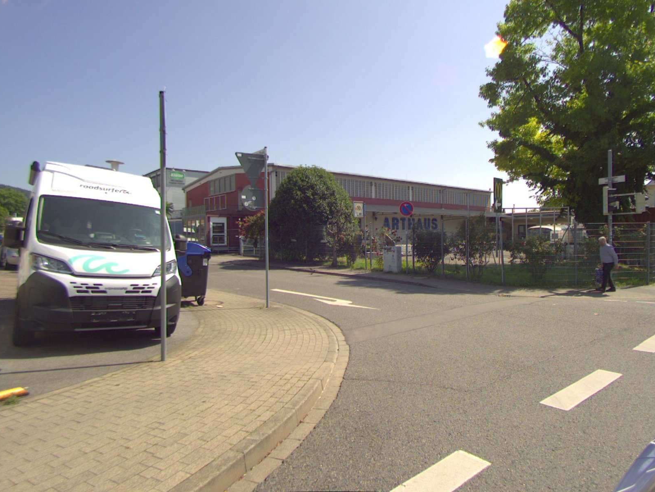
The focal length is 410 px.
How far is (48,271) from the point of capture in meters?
5.22

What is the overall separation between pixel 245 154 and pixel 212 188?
38696 mm

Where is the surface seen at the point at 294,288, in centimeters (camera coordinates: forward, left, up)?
(1327, 108, -134)

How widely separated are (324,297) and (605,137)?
13.6 meters

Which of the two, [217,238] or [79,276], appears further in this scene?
[217,238]

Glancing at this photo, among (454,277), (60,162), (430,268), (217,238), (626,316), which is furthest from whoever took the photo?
(217,238)

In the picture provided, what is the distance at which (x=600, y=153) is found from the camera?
55.0ft

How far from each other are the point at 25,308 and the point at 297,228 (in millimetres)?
18659

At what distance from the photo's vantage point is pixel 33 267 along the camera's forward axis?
535 centimetres

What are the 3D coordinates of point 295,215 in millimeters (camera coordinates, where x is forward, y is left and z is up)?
(22346, 1710, 1639)

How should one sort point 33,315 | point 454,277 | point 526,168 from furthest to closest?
point 526,168, point 454,277, point 33,315

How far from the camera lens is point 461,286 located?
45.1ft

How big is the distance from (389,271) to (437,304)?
767 cm

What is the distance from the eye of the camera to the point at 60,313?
5032 mm

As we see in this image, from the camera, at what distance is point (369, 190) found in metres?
44.7

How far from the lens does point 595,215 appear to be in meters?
19.7

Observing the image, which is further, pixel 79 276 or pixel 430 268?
pixel 430 268

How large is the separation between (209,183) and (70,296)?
44.2 metres

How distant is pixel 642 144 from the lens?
16.7 m

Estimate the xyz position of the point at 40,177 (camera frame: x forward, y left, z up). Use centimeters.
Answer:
(627, 435, 100)

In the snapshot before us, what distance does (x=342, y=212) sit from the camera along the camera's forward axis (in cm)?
2262

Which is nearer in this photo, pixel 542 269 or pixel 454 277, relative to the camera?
pixel 542 269

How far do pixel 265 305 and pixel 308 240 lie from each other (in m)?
12.6
